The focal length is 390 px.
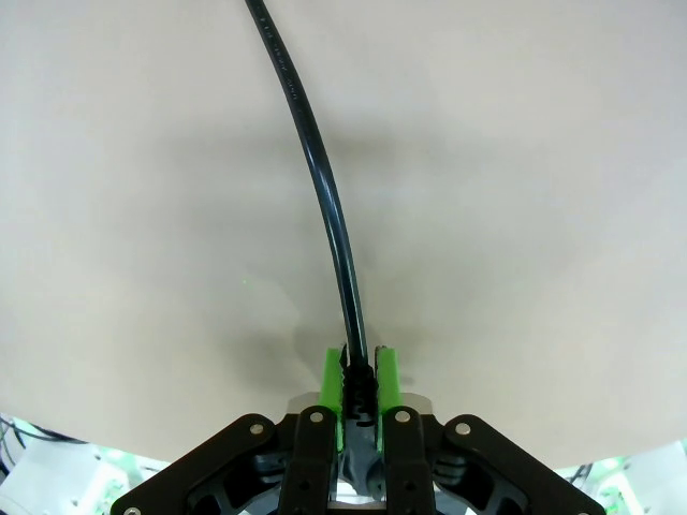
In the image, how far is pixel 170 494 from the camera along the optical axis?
7.4 centimetres

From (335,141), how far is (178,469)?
13.4 cm

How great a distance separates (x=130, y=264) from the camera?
0.177 m

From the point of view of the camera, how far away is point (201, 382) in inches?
7.70

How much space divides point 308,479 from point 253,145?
132mm

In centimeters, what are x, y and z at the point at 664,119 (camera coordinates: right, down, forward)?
(17.0, -7.9, 14.3)

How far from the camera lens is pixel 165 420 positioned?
0.206 meters

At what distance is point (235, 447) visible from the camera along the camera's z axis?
0.090 m

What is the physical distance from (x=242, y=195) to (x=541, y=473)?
0.153 meters

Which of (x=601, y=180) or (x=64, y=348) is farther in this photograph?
(x=64, y=348)

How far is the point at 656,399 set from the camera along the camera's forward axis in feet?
0.636

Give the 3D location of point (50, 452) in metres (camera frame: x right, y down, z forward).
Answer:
(-0.368, 0.232, 0.346)

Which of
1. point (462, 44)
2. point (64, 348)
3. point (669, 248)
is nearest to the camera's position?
point (462, 44)

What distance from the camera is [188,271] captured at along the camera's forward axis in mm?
177

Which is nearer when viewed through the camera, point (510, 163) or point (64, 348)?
point (510, 163)

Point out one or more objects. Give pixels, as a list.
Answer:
- cable (323, 193)

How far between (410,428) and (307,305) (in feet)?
0.307

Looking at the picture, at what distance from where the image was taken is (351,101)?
5.99 inches
